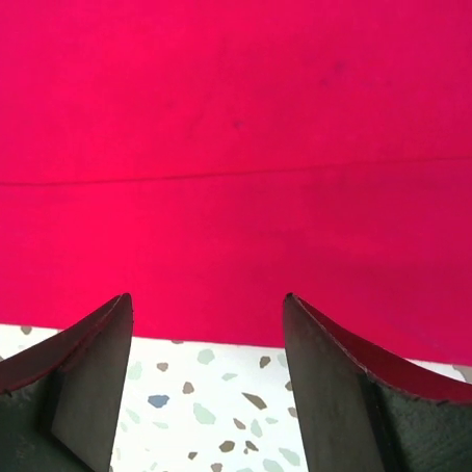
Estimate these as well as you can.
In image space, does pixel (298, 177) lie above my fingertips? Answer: Yes.
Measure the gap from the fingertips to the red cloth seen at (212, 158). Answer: 127 millimeters from the fingertips.
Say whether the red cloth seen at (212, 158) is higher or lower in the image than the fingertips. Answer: In the image, the red cloth seen at (212, 158) appears higher than the fingertips.
